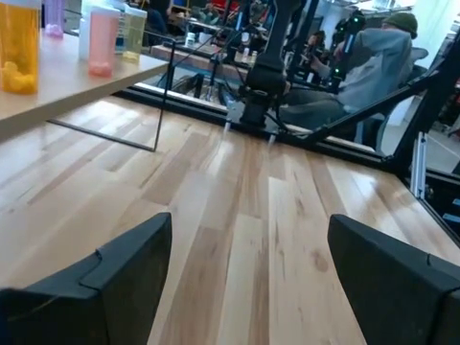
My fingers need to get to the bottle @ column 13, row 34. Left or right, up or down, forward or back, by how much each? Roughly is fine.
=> 16 centimeters left, 8 centimeters up and 14 centimeters forward from the fingertips.
